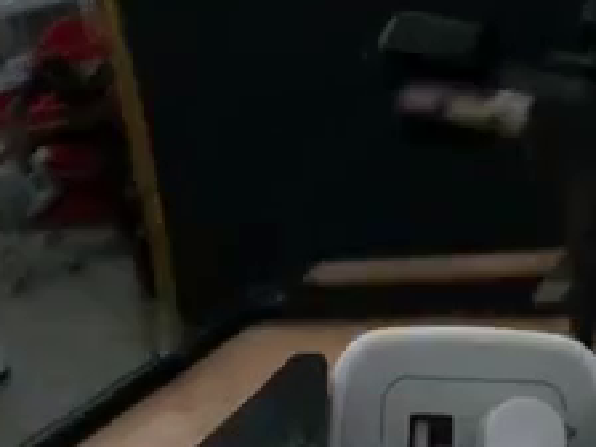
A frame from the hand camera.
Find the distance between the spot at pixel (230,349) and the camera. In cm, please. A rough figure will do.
Around 77 cm.
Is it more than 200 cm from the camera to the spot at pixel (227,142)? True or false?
False.
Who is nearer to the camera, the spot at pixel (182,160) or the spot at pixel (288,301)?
The spot at pixel (288,301) is closer.
